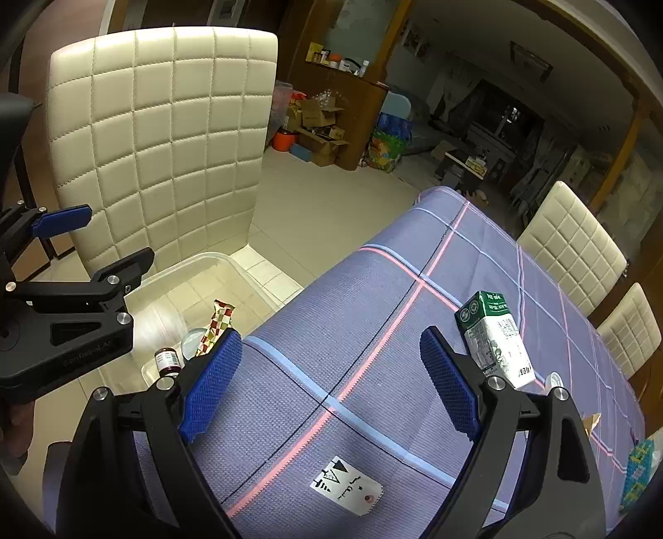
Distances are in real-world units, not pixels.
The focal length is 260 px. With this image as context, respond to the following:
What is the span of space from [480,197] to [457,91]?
3053mm

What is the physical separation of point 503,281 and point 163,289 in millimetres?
527

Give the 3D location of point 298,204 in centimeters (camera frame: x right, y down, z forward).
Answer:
(-21.0, -40.8, 165.7)

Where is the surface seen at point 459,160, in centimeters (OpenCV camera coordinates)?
(163.9, -133.9, 275.9)

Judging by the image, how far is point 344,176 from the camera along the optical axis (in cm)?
216.3

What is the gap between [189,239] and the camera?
45.2cm

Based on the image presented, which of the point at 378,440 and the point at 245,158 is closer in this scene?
the point at 378,440

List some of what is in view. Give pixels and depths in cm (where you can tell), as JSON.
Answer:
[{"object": "carton", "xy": [492, 339], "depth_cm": 18.5}, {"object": "small dark-capped bottle", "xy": [167, 362], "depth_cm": 34.2}, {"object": "white paper tag", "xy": [346, 485], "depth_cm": 11.2}, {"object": "bin", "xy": [216, 270], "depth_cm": 40.0}, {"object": "tablecloth", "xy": [373, 290], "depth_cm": 23.1}, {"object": "checked wrapper", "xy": [216, 327]}]

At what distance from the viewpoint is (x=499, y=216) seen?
10.148 ft

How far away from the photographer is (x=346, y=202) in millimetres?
1856

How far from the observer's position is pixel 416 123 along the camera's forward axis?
12.346 ft

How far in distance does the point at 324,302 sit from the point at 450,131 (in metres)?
5.974

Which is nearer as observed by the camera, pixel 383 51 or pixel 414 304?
pixel 414 304

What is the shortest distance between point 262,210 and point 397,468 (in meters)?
1.527

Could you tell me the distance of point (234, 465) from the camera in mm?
104

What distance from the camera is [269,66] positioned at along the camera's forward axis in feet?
1.093

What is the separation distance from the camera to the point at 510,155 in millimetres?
4260

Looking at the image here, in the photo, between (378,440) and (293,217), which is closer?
(378,440)
